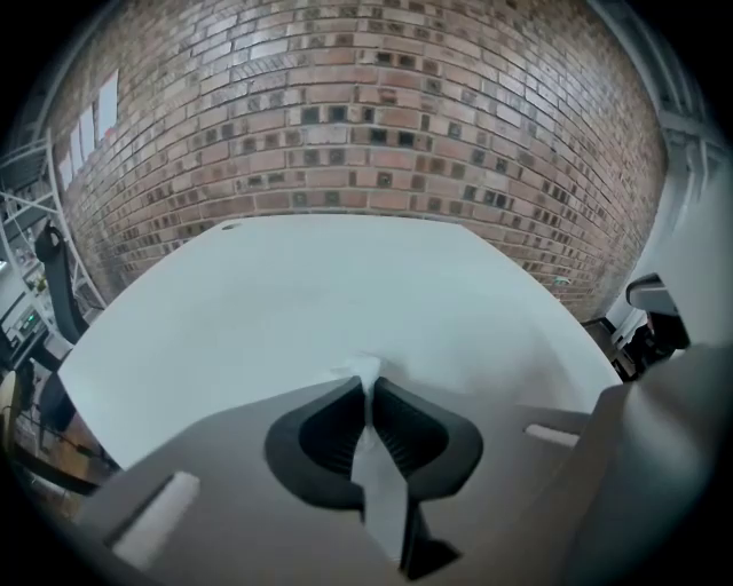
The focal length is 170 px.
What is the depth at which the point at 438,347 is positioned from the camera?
13.8 centimetres

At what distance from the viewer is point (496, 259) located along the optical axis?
308 mm

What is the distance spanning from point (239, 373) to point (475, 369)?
0.186 meters

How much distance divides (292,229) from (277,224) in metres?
0.074

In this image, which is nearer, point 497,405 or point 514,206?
point 497,405

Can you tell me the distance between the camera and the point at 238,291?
0.184 meters

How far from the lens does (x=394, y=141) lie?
1.260 feet

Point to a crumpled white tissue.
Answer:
(363, 370)

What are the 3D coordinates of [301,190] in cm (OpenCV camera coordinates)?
(-19.0, -30.6, 45.7)

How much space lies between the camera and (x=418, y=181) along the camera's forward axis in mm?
453

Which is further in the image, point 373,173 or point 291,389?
point 373,173

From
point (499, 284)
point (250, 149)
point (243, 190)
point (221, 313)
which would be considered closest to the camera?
point (221, 313)

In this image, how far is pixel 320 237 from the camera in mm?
330

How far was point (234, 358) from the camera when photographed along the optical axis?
4.57 inches

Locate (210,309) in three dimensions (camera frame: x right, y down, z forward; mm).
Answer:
(-175, 20, 156)

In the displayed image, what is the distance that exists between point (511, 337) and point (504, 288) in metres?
0.105

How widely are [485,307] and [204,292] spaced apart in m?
0.355

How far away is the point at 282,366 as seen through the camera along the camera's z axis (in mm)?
117
